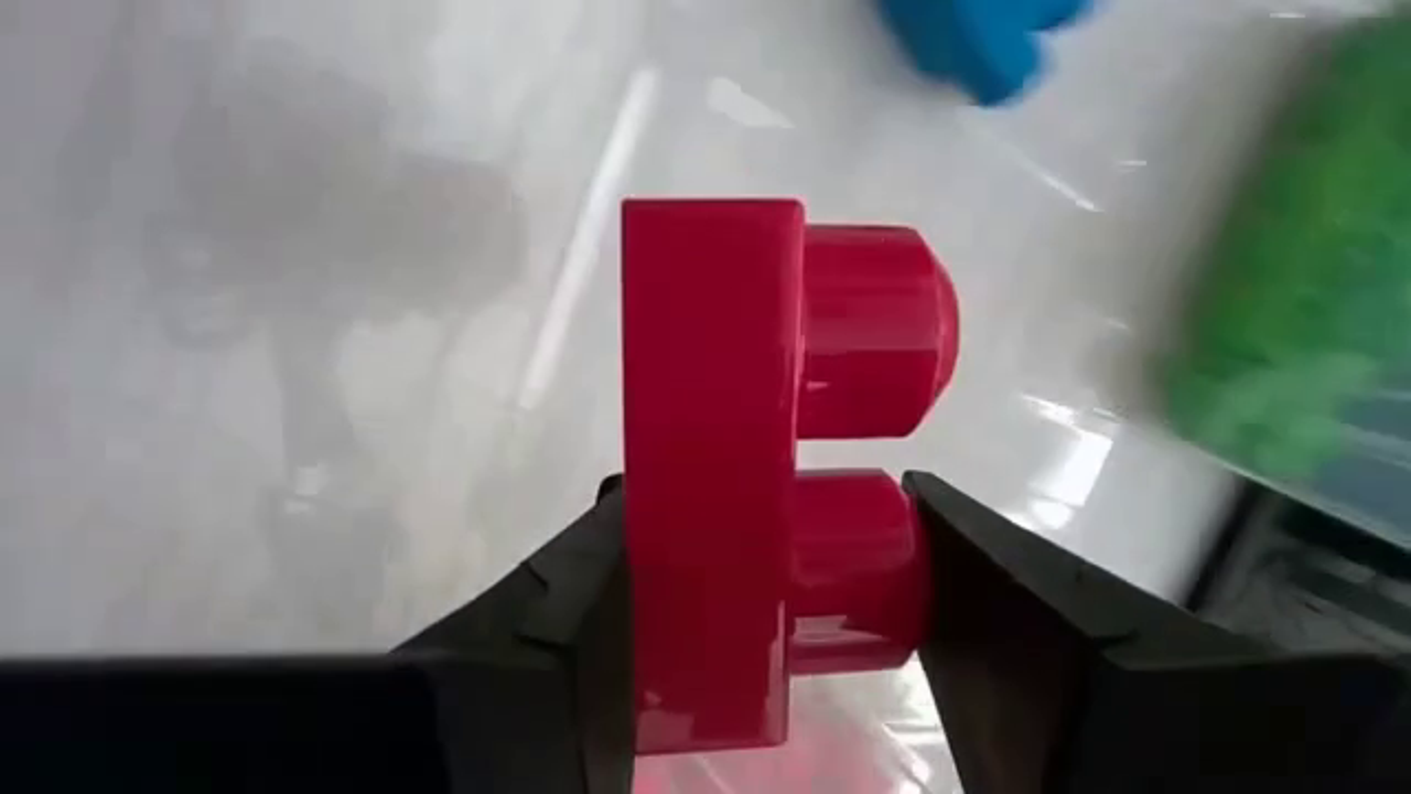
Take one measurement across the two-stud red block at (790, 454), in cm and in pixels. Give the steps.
Actual span ≈ 5.4 cm
Endpoints: (790, 201), (790, 673)
Apparent span = 673 - 201 = 472 px
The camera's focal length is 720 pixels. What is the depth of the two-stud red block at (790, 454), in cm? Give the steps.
Distance from the camera = focal length * actual span / apparent span = 720 * 5.4 / 472 = 8.2 cm
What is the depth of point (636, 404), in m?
0.08
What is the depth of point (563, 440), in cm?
21.3
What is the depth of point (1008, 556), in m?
0.08
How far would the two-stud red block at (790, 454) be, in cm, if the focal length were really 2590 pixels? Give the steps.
Distance from the camera = focal length * actual span / apparent span = 2590 * 5.4 / 472 = 29.6 cm
